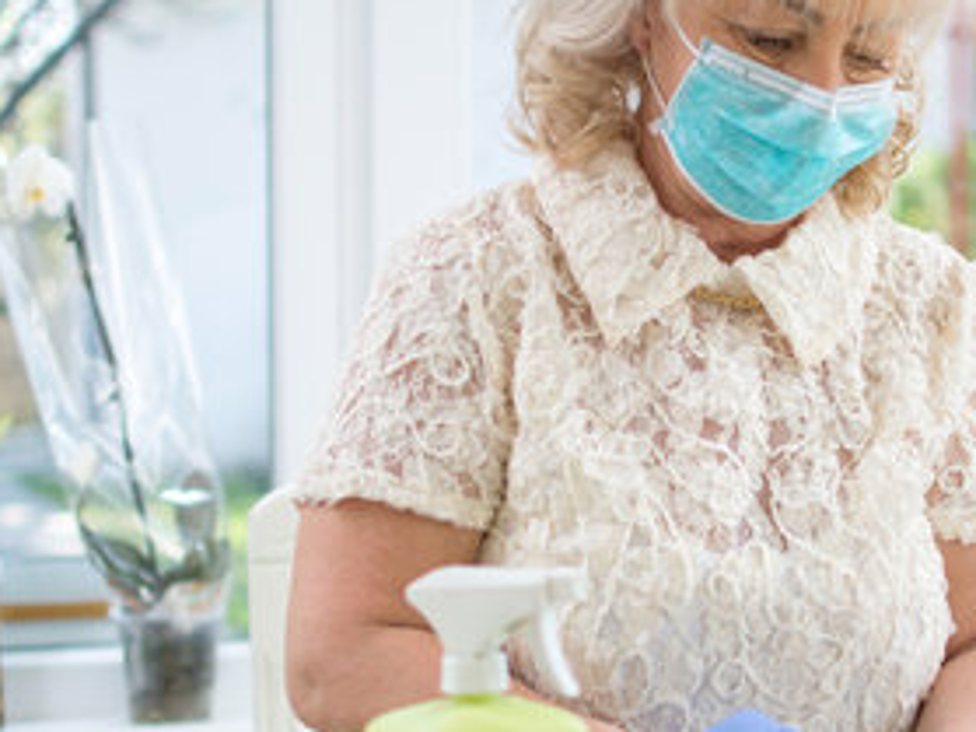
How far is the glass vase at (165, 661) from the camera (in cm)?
203.5
